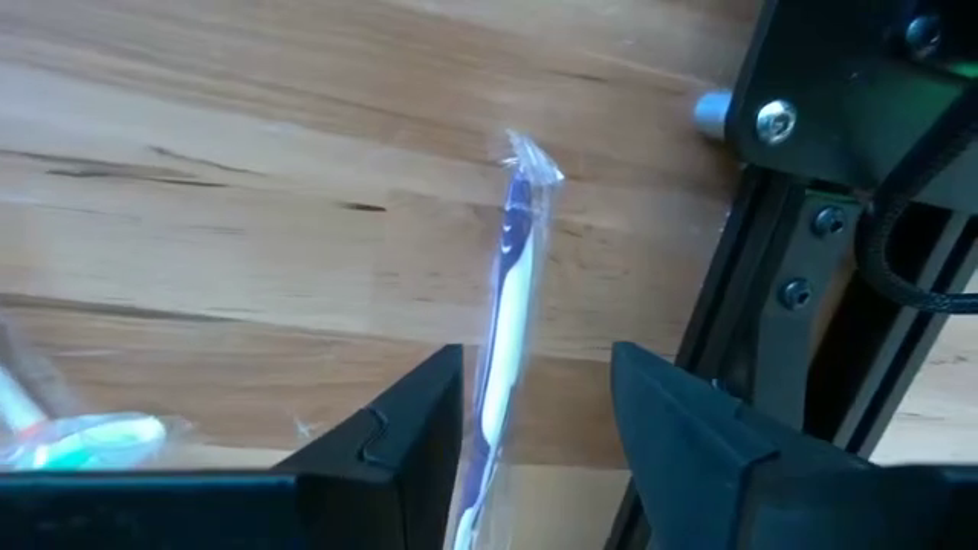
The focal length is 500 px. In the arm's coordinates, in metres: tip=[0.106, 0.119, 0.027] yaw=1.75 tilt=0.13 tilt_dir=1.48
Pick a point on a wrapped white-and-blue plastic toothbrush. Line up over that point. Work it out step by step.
Wrapped white-and-blue plastic toothbrush: at (505, 320)
Where the gripper would land: (520, 290)
Gap right in the picture ≈ -0.005 m
Gap up in the picture ≈ -0.008 m
Picture right, in the arm's axes = (cos(yaw), sin(yaw)) = (cos(1.75), sin(1.75)) = (-0.178, 0.984)
Picture up, in the arm's axes = (-sin(yaw), cos(yaw)) = (-0.984, -0.178)
Move = gap right * picture right + gap up * picture up = -0.005 * (-0.178, 0.984) + (-0.008) * (-0.984, -0.178) = (0.009, -0.003) m
Goal = tip + move = (0.106, 0.119) + (0.009, -0.003) = (0.115, 0.116) m
Distance to move = sqrt(0.009^2 + (-0.003)^2) = 0.009 m
Lined up already (within 0.02 m)? 0.009 < 0.02, so yes
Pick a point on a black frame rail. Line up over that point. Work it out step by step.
Black frame rail: at (795, 229)
Where the gripper would land: (520, 290)
Gap right in the picture ≈ 0.061 m
Gap up in the picture ≈ 0.024 m
Picture right, in the arm's axes = (cos(yaw), sin(yaw)) = (cos(1.75), sin(1.75)) = (-0.178, 0.984)
Picture up, in the arm's axes = (-sin(yaw), cos(yaw)) = (-0.984, -0.178)
Move = gap right * picture right + gap up * picture up = 0.061 * (-0.178, 0.984) + 0.024 * (-0.984, -0.178) = (-0.034, 0.056) m
Goal = tip + move = (0.106, 0.119) + (-0.034, 0.056) = (0.072, 0.175) m
Distance to move = sqrt((-0.034)^2 + 0.056^2) = 0.066 m
Lined up already (within 0.02 m)? 0.066 >= 0.02, so no
